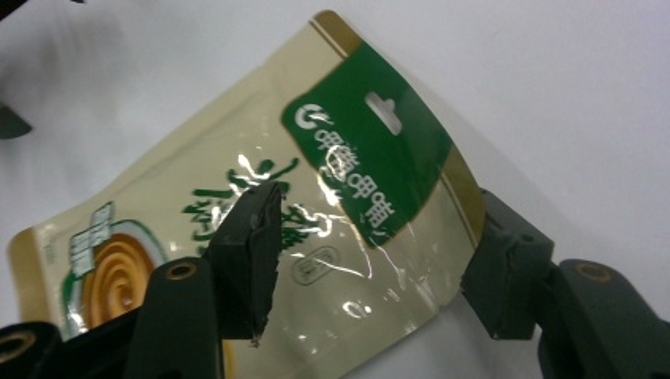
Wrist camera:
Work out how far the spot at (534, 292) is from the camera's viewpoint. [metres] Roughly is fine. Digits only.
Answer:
0.07
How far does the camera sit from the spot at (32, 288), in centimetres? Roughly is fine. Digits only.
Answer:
15
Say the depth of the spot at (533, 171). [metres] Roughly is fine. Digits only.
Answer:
0.11
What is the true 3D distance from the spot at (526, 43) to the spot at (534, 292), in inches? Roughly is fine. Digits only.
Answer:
4
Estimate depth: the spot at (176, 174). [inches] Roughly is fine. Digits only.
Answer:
6
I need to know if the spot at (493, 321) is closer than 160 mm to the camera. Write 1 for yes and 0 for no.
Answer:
1
